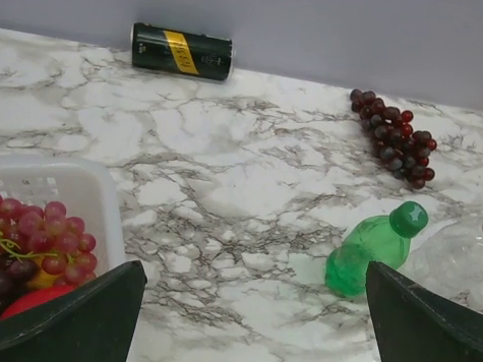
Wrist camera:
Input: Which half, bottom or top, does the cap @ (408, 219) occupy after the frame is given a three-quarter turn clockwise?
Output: top
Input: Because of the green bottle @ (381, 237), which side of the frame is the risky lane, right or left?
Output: right
